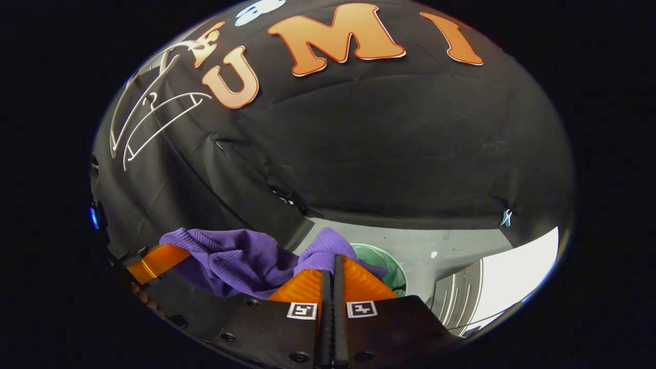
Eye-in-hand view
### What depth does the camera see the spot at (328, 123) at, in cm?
54.2 cm.

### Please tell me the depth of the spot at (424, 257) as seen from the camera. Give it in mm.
745 mm.

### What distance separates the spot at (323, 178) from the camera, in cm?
80.2 cm.

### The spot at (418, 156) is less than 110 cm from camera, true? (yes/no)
Yes.

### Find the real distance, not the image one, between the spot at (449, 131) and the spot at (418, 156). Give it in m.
0.168 m.

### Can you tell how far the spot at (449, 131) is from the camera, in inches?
17.2 in.

